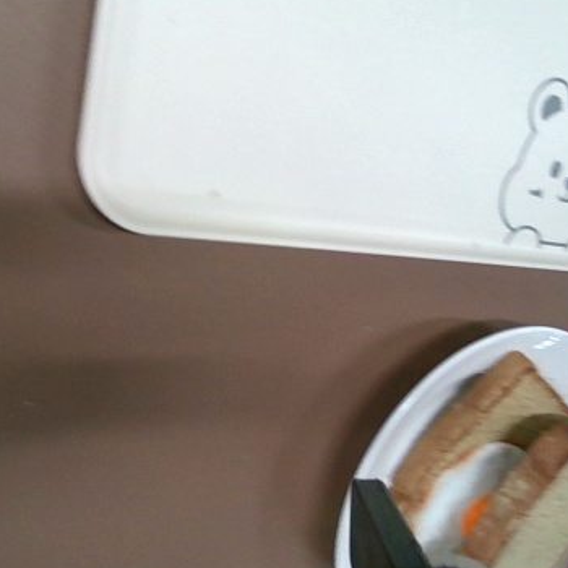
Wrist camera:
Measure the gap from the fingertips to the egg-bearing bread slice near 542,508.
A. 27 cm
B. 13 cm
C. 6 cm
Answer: A.
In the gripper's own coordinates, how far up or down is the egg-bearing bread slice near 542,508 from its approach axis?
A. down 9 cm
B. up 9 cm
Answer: A.
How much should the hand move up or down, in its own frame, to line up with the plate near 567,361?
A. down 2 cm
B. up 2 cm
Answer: A.
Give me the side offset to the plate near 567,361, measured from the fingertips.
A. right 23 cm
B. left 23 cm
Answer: A.
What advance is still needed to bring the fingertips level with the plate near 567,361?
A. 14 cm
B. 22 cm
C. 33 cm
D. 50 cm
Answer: B.
